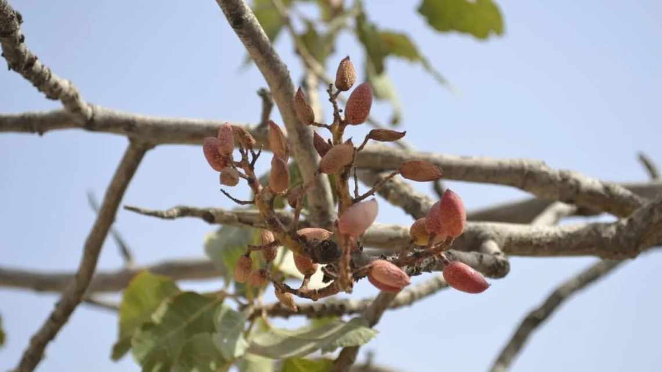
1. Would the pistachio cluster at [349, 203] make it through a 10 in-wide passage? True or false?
true
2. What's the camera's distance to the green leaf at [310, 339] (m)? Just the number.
0.666
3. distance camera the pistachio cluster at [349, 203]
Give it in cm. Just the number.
50.6
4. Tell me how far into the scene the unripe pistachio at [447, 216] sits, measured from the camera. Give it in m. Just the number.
0.496
